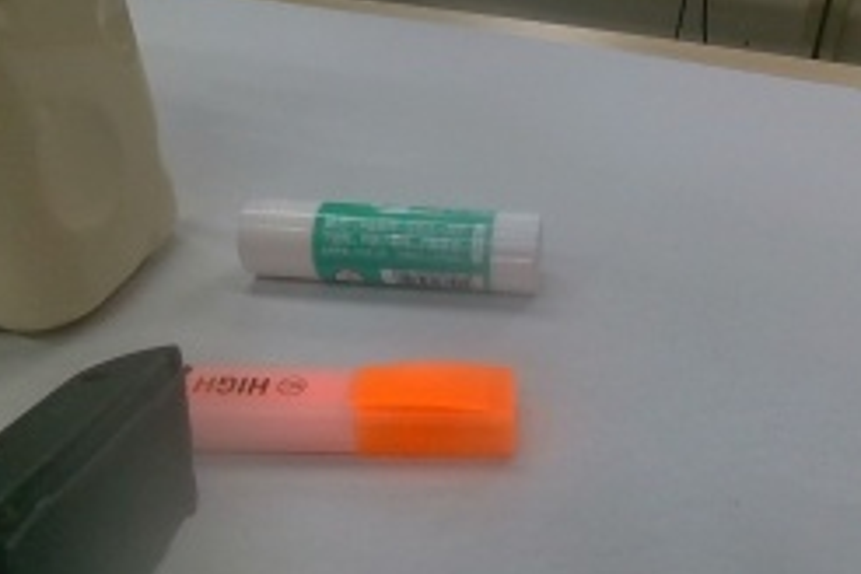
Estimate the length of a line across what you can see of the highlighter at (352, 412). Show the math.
Real span ≈ 2.0 cm
Edge pixels: (351, 452), (354, 372)
Span in the image = √((354 - 351)² + (452 - 372)²) = 80 px
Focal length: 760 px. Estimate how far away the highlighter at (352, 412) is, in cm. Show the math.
Distance = focal length × real span / span in the image = 760 × 2.0 / 80 = 19.0 cm
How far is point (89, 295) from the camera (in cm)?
22.9
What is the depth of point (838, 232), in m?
0.27
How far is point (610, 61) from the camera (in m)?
0.42
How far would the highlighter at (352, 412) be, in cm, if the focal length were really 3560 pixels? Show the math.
Distance = focal length × real span / span in the image = 3560 × 2.0 / 80 = 89.0 cm
